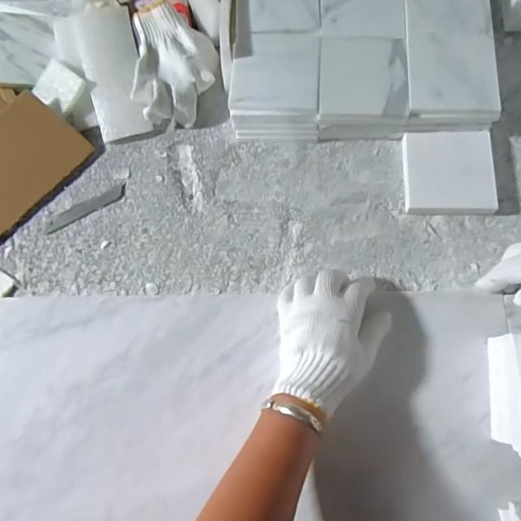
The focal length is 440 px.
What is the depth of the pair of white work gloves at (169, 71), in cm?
56.1
